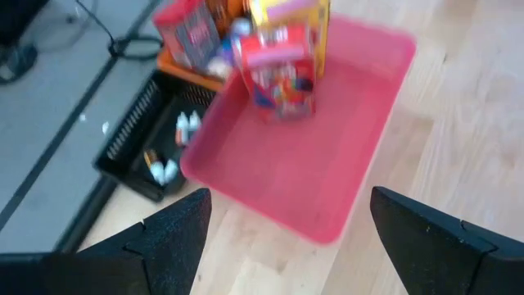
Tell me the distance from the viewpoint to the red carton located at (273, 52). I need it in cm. Around 24.5 cm
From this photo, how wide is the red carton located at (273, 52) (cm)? Around 7.1 cm
